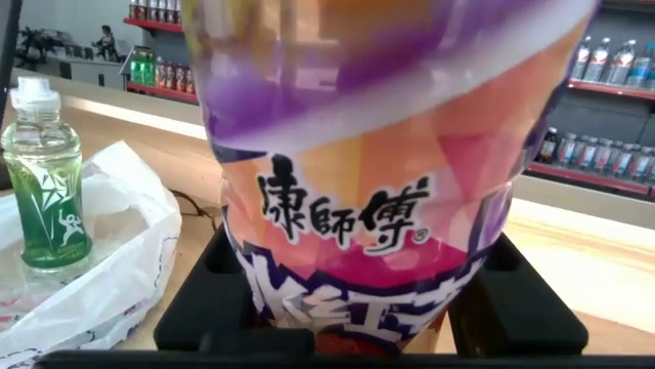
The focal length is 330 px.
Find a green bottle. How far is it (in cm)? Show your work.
Pixel: (53, 249)
Opposite edges: (32, 77), (56, 272)
Size in the image = sqrt((56 - 32)**2 + (272 - 77)**2) = 196 px
Physical size ~ 20.2 cm
Distance from the camera = focal length * physical size / size in the image = 330 * 20.2 / 196 = 34.0 cm
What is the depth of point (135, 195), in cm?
40.2
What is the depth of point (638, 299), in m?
0.43
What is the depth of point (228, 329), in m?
0.07
